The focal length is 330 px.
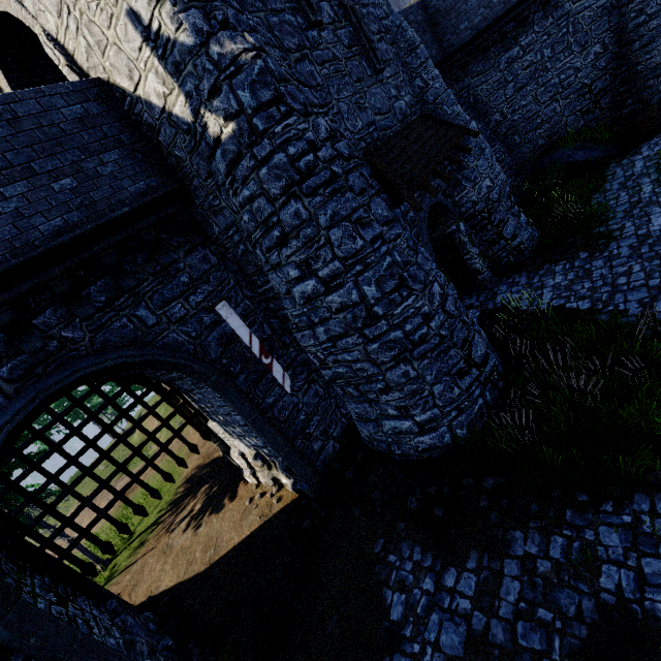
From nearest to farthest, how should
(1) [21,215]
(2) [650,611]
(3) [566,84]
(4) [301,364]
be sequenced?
(2) [650,611] → (1) [21,215] → (4) [301,364] → (3) [566,84]

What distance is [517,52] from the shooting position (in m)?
16.3

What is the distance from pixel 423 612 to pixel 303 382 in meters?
5.91

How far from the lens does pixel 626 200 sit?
39.3 ft

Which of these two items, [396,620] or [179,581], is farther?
[179,581]

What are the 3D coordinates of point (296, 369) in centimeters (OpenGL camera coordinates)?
(-100, -116, -988)

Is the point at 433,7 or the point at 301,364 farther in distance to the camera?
the point at 433,7

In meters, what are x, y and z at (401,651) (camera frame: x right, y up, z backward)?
(1.17, -5.33, -5.49)

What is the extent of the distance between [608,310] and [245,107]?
383 inches

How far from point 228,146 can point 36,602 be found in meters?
9.49

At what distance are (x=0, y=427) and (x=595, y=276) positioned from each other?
1427 cm

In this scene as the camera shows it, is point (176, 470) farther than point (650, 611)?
Yes

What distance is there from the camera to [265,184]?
255 inches

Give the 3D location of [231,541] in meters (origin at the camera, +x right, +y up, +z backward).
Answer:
(-3.12, -6.69, -10.47)

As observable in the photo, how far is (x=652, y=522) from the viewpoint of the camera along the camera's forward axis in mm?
4840

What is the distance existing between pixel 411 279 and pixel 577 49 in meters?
18.7

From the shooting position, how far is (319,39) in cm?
806

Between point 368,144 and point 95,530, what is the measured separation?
2623cm

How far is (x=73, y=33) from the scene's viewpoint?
22.0 ft

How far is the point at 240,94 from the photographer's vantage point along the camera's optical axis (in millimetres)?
5863

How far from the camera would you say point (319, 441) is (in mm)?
9977

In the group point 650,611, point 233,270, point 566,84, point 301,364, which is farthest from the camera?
point 566,84

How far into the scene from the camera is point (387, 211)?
7.25 m
